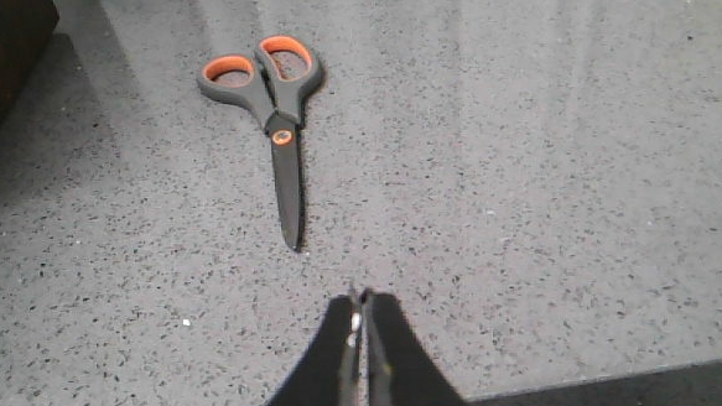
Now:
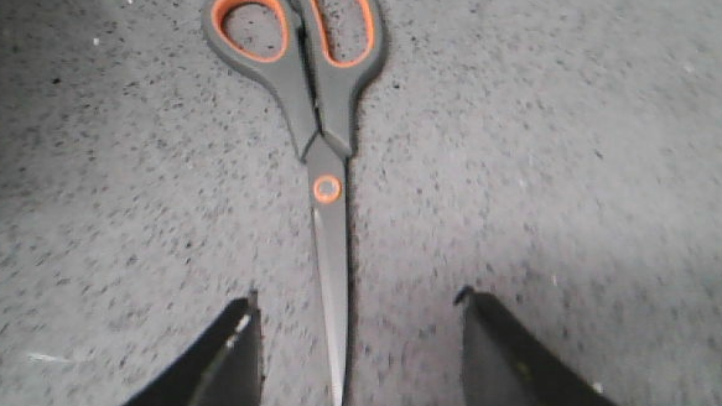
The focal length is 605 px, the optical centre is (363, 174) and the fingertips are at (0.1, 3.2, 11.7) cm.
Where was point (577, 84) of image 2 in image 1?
[457, 73]
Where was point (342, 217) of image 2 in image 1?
[294, 150]
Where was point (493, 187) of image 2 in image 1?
[403, 128]
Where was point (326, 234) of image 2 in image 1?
[283, 159]
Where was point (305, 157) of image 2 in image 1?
[267, 128]
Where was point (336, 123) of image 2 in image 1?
[287, 106]
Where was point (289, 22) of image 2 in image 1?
[254, 67]
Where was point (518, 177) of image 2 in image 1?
[420, 120]
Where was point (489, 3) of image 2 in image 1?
[393, 48]
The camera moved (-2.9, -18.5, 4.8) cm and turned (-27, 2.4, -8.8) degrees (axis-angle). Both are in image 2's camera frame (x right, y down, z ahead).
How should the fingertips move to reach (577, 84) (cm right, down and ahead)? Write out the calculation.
In image 1: (457, 73)
Lens distortion: small
Without the rotation = (457, 73) rotated by (27, -2.4, 8.8) degrees = (491, -251)
Parallax in y = -251 - 84 = -335 px
Pixels from centre = -251 - 174 = -425 px
Depth = (focal length * move down - pixels from centre * move ahead) / parallax = (605 * (-18.5) - (-425) * 4.8) / (-335) = (-11192.5 - (-2040)) / (-335) = -9152.5 / (-335) = 27.3 cm
Right of the camera = (x - centre x) * depth / focal length = (577 - 363) * 27.3 / 605 = 9.7 cm
Down from the camera = (y - centre y) * depth / focal length = (84 - 174) * 27.3 / 605 = -4.1 cm
From the fingertips = (right, down, depth) - fingertips = (9.7, -4.1, 27.3) - (0.1, 3.2, 11.7) = (9.6, -7.3, 15.6) cm
Would the fingertips close on that exact spot? no
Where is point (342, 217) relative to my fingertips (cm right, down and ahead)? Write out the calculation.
In image 1: (294, 150)
Lens distortion: small
Without the rotation = (294, 150) rotated by (27, -2.4, 8.8) degrees = (285, -180)
Parallax in y = -180 - 217 = -397 px
Pixels from centre = -180 - 174 = -354 px
Depth = (focal length * move down - pixels from centre * move ahead) / parallax = (605 * (-18.5) - (-354) * 4.8) / (-397) = (-11192.5 - (-1699.2)) / (-397) = -9493.3 / (-397) = 23.9 cm
Right of the camera = (x - centre x) * depth / focal length = (342 - 363) * 23.9 / 605 = -0.8 cm
Down from the camera = (y - centre y) * depth / focal length = (217 - 174) * 23.9 / 605 = 1.7 cm
From the fingertips = (right, down, depth) - fingertips = (-0.8, 1.7, 23.9) - (0.1, 3.2, 11.7) = (-0.9, -1.5, 12.2) cm
Would the fingertips close on that exact spot? no
